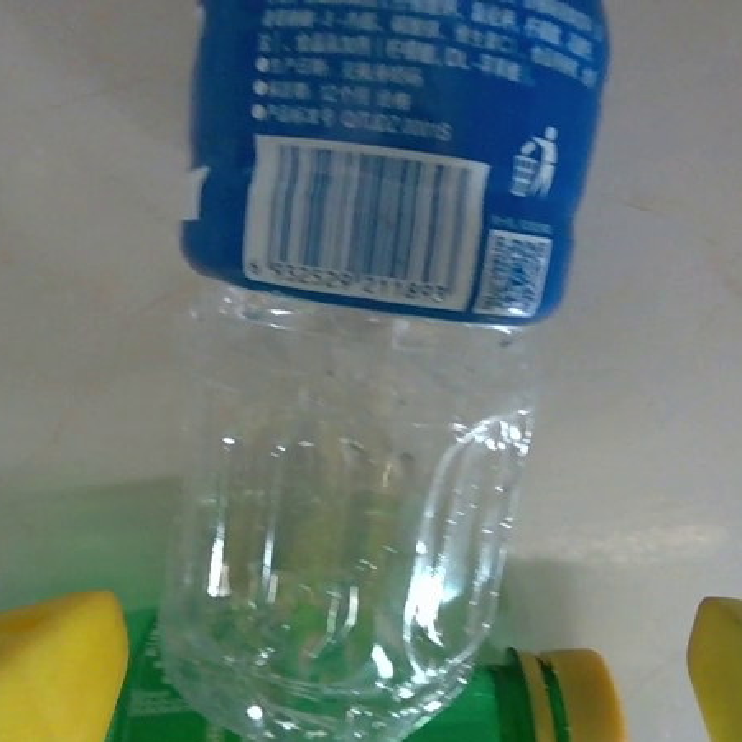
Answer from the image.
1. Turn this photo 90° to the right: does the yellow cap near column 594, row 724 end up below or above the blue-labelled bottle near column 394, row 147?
below
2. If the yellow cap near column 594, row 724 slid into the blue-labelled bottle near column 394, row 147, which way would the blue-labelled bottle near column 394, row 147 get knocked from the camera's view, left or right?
left
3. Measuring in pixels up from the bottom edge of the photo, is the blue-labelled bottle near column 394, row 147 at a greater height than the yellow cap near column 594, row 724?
yes
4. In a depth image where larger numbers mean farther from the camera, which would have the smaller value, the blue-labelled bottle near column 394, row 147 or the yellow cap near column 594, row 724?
the blue-labelled bottle
